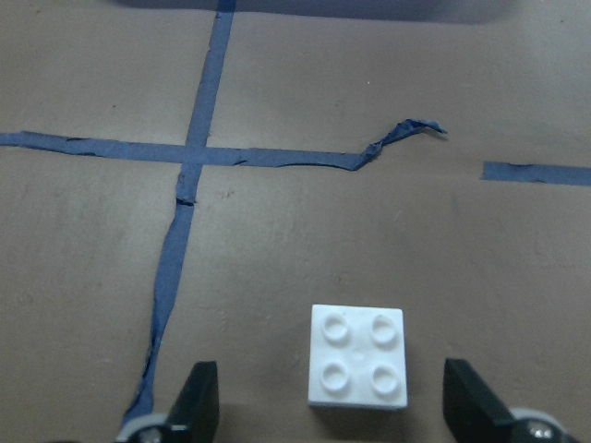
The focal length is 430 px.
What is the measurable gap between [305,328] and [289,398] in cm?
2.6

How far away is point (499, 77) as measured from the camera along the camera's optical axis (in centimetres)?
22.7

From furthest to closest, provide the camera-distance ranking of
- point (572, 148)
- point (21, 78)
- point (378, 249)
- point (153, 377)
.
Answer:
1. point (21, 78)
2. point (572, 148)
3. point (378, 249)
4. point (153, 377)

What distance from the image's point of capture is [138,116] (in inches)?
8.48

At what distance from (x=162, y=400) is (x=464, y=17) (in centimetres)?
25.1

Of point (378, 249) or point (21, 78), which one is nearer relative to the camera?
point (378, 249)

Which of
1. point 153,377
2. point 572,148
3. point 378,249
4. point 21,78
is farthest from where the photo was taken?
point 21,78

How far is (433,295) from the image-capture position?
0.569ft

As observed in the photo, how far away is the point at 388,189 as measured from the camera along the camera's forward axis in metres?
0.196

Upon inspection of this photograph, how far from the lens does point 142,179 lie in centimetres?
19.9

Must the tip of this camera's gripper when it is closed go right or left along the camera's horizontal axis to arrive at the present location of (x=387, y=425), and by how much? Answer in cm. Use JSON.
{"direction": "right", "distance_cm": 2.0}

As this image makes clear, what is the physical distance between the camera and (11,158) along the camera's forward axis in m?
0.204

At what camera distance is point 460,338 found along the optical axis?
6.52 inches

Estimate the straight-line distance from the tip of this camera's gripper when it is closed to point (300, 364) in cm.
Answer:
1.2

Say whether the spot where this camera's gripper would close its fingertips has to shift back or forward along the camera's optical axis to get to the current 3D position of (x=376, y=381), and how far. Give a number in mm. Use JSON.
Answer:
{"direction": "back", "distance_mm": 21}

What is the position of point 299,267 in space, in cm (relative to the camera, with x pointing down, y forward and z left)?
(2.0, 17.9, 0.1)

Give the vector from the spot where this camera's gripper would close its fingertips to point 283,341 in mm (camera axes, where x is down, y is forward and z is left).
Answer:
(-13, 6, 18)

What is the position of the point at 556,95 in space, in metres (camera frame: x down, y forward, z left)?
(-0.064, 0.221, -0.133)

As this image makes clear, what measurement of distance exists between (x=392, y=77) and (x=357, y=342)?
0.481 ft

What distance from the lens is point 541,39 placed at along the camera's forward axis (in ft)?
0.786

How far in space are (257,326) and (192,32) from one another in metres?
0.172

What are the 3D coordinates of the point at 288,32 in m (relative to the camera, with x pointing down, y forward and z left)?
(-0.106, 0.242, 0.007)

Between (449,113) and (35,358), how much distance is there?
0.698 feet

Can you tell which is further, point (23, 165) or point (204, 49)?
point (204, 49)

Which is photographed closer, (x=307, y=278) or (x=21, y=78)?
(x=307, y=278)

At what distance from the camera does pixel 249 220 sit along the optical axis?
18.9cm

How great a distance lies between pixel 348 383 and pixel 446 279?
0.213ft
